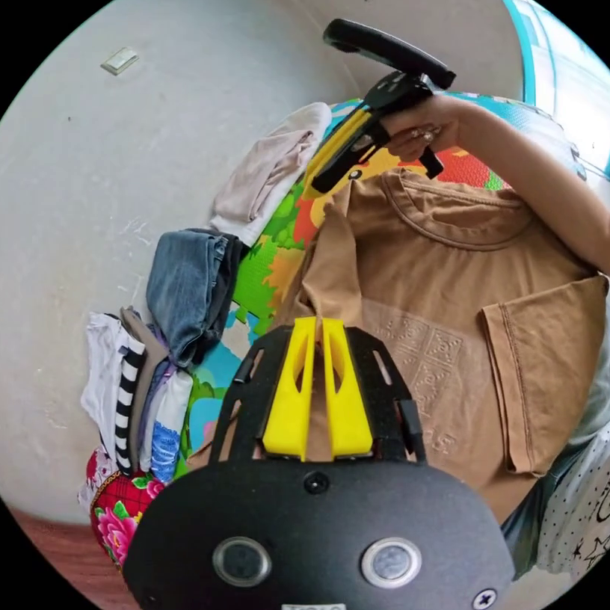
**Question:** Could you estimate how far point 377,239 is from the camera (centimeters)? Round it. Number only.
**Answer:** 35

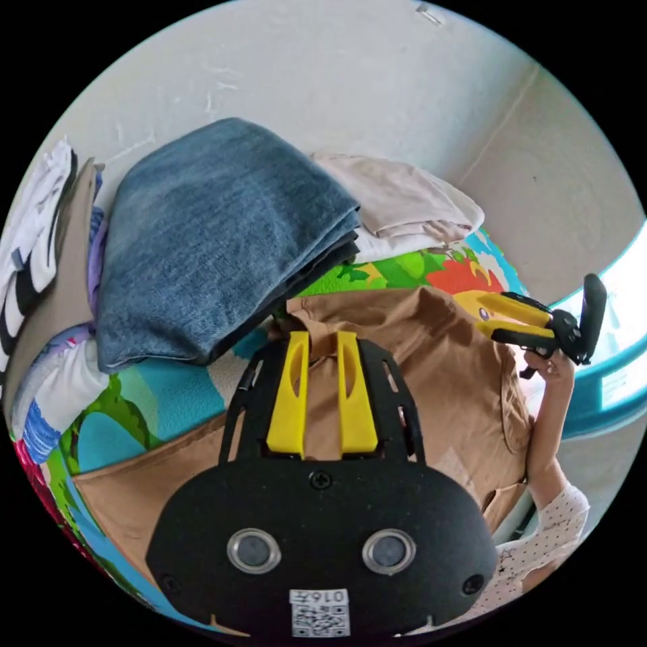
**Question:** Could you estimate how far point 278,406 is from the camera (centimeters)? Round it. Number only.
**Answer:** 7

